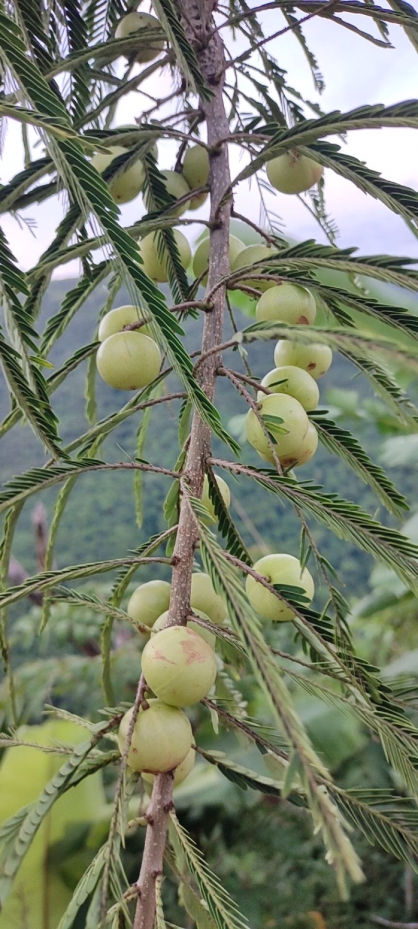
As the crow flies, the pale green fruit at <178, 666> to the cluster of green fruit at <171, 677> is 0.006 m.
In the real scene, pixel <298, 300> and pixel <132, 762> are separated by 0.187 m, point to point.
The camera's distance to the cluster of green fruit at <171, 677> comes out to 0.335 m.
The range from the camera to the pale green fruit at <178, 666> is 0.332 m.
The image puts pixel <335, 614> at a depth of 0.367 m.
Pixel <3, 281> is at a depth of 0.329 m.
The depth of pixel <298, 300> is 0.388 m.
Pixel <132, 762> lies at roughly 0.339 m from the camera.
